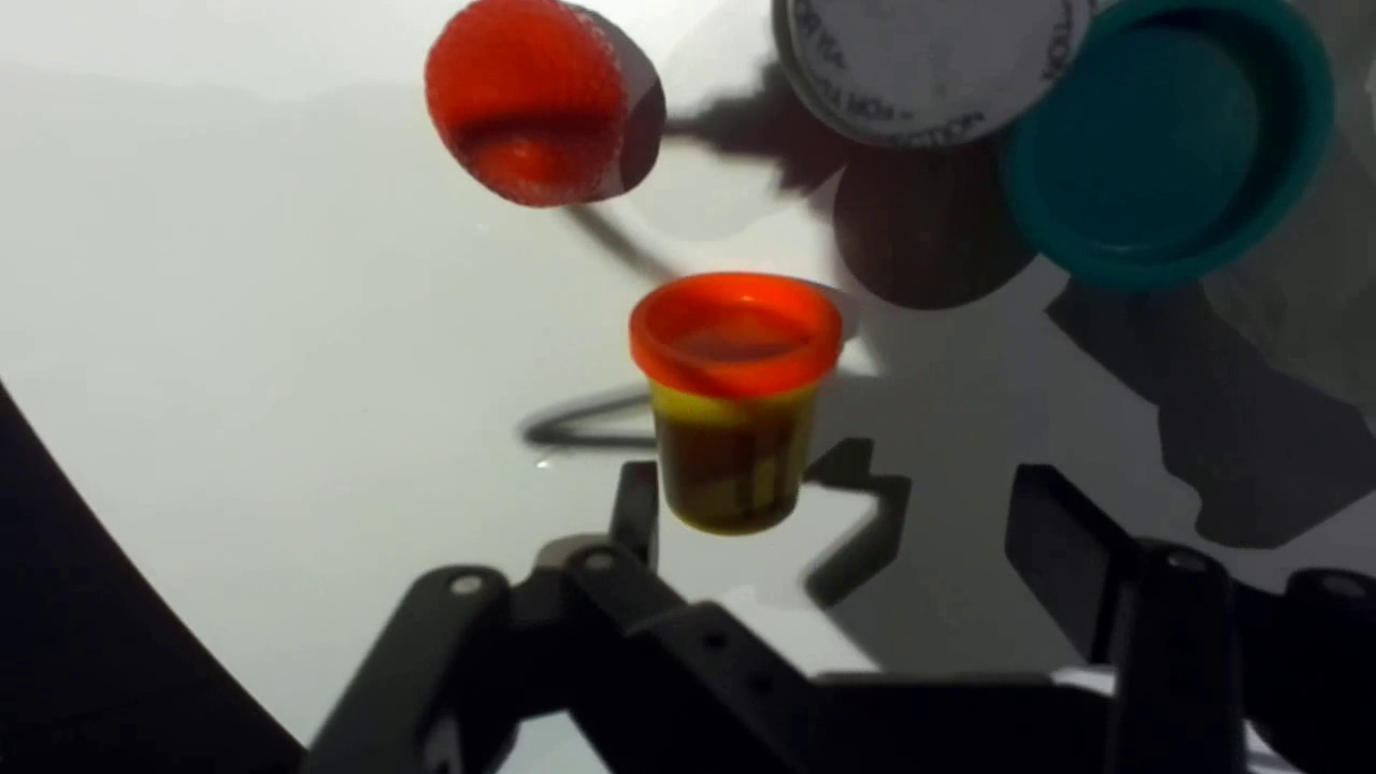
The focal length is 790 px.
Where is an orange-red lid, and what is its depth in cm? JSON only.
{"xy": [733, 331], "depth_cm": 18.7}
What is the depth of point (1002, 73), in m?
0.107
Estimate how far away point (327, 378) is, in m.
0.248
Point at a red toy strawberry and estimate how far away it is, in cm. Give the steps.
Location: (522, 73)
Opposite edges: (428, 103), (626, 103)
Apparent span = 626 − 428 = 198 px
True span ≈ 3.9 cm
Distance from the camera = focal length × true span ÷ apparent span = 790 × 3.9 ÷ 198 = 15.6 cm
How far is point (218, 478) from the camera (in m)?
0.274
